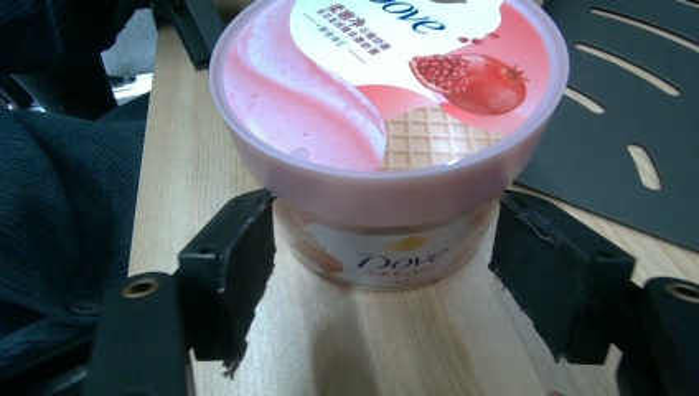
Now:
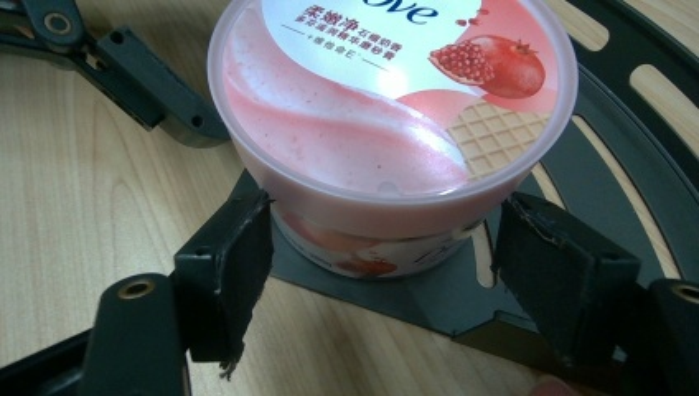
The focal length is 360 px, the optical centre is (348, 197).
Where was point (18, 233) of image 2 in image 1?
hidden
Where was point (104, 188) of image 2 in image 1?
hidden
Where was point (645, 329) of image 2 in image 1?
on the gripper
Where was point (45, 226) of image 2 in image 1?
hidden
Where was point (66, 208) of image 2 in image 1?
hidden
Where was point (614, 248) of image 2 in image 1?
on the gripper
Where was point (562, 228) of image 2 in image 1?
on the gripper
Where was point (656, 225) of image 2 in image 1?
out of view
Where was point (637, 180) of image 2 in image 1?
out of view
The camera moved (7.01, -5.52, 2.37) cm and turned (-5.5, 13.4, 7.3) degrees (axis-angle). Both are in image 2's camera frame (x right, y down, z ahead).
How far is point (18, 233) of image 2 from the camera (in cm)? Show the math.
Same point in image 1: hidden, so can't triangulate
Depth ≈ 14.1 cm
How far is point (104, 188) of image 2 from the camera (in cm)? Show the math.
Same point in image 1: hidden, so can't triangulate
Depth ≈ 15.3 cm
